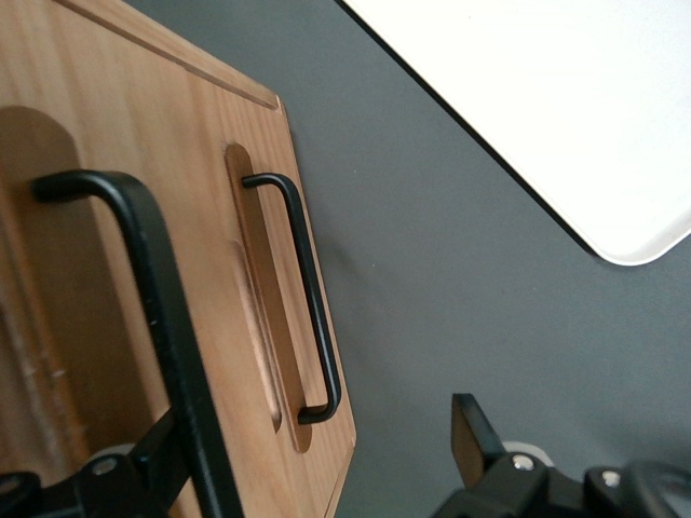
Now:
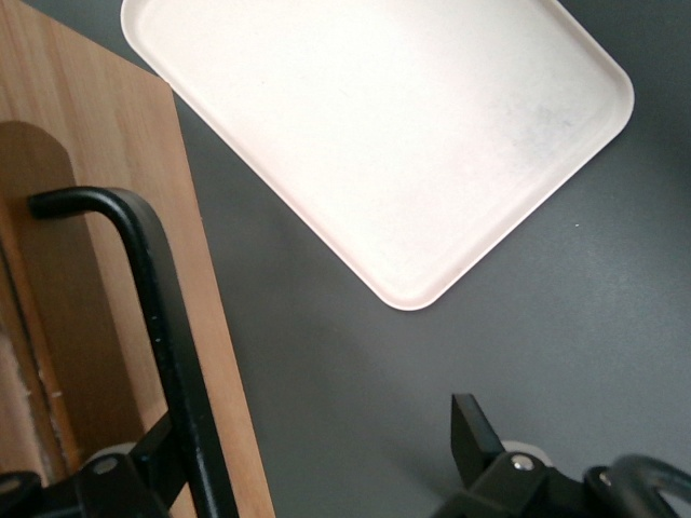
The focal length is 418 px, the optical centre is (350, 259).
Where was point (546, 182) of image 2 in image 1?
out of view
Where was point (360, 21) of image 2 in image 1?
out of view
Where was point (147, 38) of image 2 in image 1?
out of view
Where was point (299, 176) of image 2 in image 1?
[506, 120]
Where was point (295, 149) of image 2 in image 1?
[503, 90]
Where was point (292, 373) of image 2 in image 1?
[481, 336]
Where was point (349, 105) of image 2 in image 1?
[570, 38]
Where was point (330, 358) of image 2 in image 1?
[527, 320]
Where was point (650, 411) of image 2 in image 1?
out of view
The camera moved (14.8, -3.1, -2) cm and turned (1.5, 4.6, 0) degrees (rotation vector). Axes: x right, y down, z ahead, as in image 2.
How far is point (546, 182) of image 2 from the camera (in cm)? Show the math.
Same point in image 1: out of view, so can't triangulate
Depth by eye ~ 35.4 cm
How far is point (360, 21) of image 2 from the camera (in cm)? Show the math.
Same point in image 1: out of view, so can't triangulate
Depth by eye ~ 34.9 cm
